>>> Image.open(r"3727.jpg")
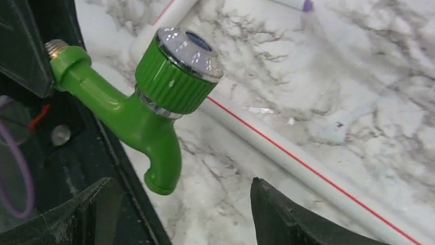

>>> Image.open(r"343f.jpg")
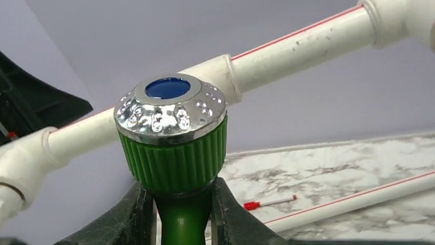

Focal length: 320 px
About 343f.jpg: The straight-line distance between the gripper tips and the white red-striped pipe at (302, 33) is 4.8 inches.
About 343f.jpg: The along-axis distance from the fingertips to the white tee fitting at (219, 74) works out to 3.2 inches.
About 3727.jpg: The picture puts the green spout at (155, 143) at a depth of 6.3 inches.
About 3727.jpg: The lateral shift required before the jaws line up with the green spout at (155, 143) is 0.6 inches left.
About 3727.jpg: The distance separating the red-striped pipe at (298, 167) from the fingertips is 6.7 inches.
